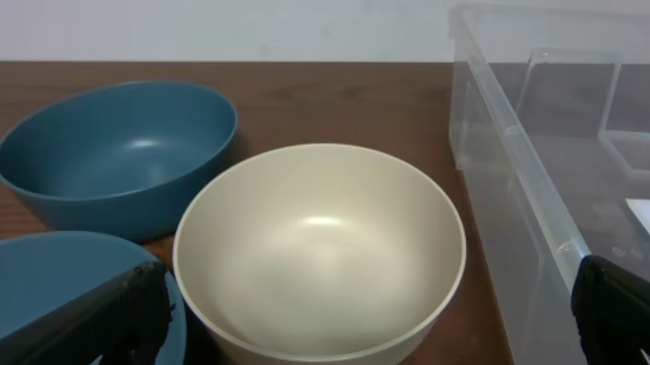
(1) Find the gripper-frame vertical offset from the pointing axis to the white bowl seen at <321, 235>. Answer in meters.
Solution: Down: 0.145 meters
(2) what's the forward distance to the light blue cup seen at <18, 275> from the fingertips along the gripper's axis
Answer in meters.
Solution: 0.104 meters
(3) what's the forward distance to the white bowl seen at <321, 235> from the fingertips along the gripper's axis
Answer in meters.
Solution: 0.189 meters
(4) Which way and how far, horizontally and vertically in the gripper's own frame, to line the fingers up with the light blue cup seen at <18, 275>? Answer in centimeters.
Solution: Left: 19.3 centimeters; down: 10.4 centimeters
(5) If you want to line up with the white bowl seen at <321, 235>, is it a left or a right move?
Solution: Left
